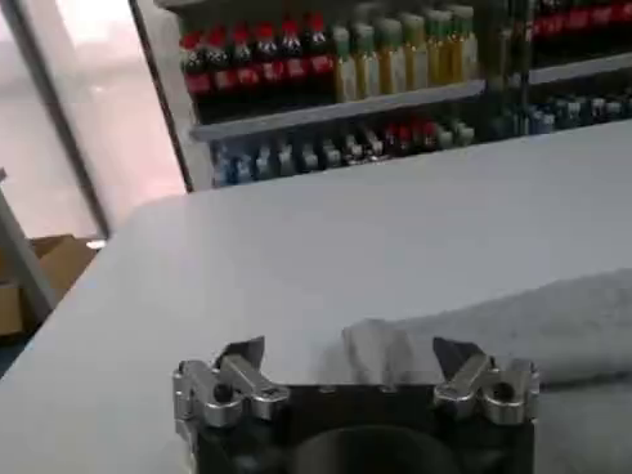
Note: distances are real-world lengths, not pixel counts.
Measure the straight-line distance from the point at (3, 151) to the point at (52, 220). About 356 millimeters.
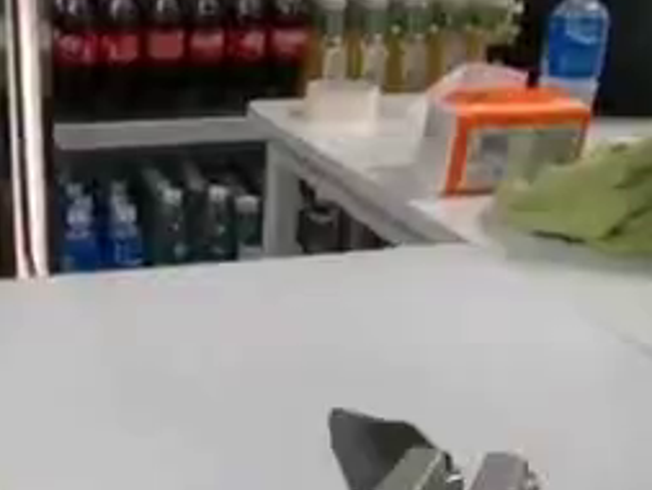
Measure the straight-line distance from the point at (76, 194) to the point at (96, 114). About 199 millimeters.
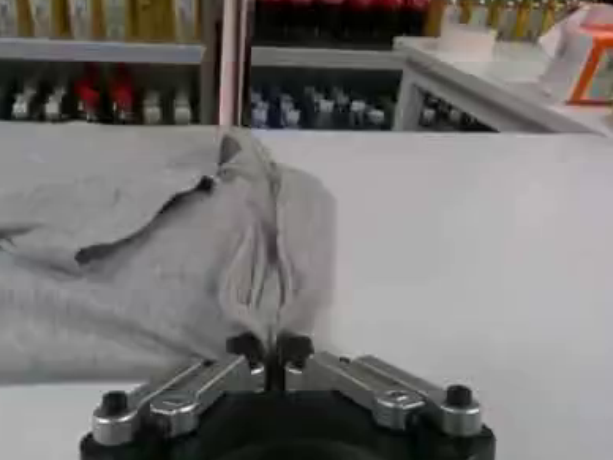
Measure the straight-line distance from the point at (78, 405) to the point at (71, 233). About 103 millimeters.
